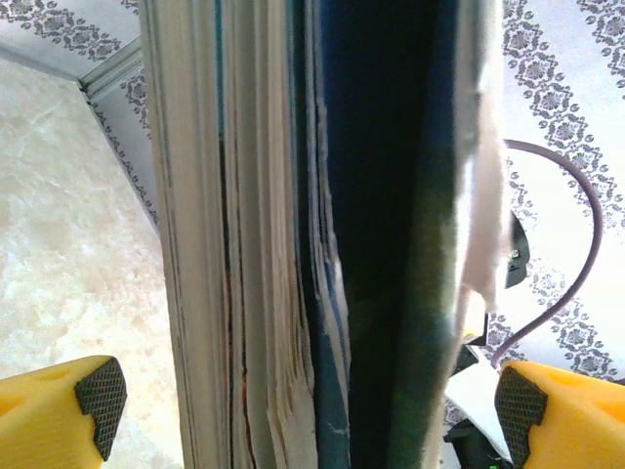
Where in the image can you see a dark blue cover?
[376, 195]

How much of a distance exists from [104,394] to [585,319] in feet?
2.765

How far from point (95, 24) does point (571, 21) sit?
81.3cm

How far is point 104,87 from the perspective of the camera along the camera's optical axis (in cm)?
79.4

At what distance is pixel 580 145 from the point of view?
66.2 cm

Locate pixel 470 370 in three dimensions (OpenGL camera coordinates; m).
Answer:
(0.154, -0.125, -0.359)

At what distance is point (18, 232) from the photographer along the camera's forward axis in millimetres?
460

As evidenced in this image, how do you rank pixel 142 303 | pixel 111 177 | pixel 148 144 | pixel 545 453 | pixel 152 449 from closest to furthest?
1. pixel 545 453
2. pixel 152 449
3. pixel 142 303
4. pixel 111 177
5. pixel 148 144

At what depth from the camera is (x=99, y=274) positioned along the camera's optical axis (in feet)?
1.797

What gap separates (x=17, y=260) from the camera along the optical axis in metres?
0.441

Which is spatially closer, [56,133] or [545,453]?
[545,453]

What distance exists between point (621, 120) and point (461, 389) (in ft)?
1.917

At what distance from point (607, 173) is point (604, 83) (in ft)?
0.497

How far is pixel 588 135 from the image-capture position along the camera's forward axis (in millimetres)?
658

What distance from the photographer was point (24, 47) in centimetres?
62.6

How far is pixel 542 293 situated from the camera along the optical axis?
2.329 feet

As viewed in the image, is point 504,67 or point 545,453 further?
point 504,67

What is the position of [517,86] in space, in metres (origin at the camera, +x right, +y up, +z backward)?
(0.369, 0.265, -0.666)
